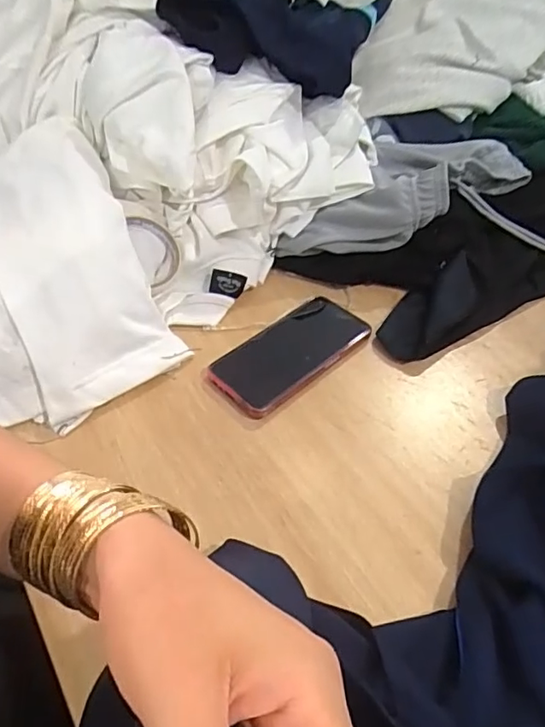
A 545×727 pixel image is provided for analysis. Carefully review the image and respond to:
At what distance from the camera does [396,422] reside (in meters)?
0.497

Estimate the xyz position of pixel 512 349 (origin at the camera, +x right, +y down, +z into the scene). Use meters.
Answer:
(0.239, -0.014, 0.555)

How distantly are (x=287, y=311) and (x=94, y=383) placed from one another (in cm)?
21.3

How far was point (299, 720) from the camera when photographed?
0.154 m

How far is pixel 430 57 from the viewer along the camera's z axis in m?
0.691

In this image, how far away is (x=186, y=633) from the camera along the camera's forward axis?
161 mm

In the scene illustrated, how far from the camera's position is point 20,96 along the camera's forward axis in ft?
1.935

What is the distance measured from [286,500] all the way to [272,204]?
0.303 meters

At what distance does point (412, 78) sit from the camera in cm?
68.2

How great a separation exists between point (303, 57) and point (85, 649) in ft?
2.091

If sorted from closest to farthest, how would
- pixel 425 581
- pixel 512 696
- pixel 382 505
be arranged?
pixel 512 696
pixel 425 581
pixel 382 505

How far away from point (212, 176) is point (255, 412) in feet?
0.867

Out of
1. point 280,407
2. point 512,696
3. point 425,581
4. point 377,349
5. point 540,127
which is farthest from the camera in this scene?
point 540,127

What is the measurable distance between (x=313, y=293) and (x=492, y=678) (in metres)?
0.383

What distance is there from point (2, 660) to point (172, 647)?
0.306m

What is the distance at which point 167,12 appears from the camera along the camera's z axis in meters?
0.597

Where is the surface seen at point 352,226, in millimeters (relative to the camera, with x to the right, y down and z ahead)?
(86, -148, 594)

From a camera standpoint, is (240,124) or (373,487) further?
(240,124)

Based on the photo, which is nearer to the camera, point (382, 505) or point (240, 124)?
point (382, 505)

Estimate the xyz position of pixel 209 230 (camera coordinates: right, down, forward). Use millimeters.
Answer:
(-69, -147, 602)

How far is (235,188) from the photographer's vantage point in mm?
589

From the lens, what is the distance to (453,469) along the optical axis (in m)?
0.465

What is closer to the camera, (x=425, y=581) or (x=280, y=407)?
(x=425, y=581)
